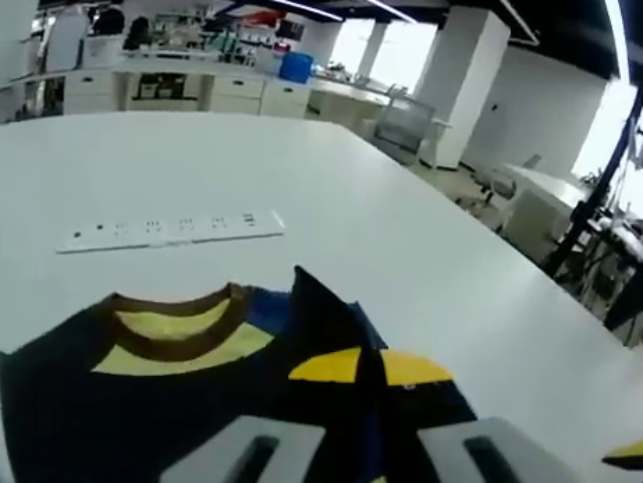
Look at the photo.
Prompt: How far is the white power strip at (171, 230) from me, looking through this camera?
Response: 31.9 centimetres

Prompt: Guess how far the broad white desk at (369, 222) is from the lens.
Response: 45.3 centimetres

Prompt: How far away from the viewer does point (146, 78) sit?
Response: 340.5 centimetres

